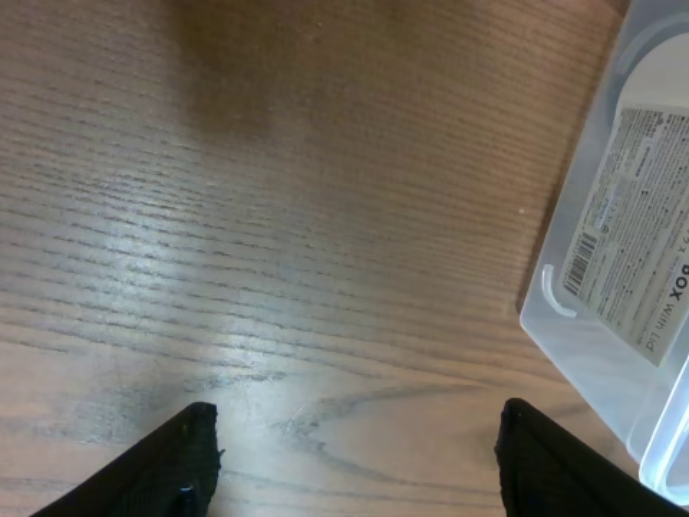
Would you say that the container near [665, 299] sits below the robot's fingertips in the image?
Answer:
No
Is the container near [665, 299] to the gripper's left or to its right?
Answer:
Right
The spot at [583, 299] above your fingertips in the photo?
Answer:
Yes
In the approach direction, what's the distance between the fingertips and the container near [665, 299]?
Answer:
~5.4 centimeters
